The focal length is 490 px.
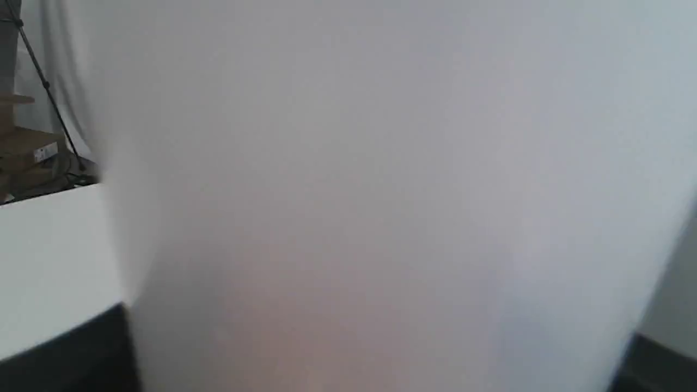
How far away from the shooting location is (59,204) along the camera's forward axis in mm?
750

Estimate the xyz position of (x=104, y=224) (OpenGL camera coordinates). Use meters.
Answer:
(-0.365, -0.059, -0.732)

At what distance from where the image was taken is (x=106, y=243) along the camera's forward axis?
0.692 m

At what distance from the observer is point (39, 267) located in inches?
24.02

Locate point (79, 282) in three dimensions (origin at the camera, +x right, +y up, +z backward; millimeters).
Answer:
(-331, -121, -603)

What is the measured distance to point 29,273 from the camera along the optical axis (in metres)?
0.596

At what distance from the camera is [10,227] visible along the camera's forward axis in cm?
67.0

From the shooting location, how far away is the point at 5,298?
552 millimetres

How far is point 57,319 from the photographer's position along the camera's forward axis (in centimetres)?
54.5

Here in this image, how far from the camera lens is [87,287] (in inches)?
23.70

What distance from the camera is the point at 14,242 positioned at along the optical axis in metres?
0.643
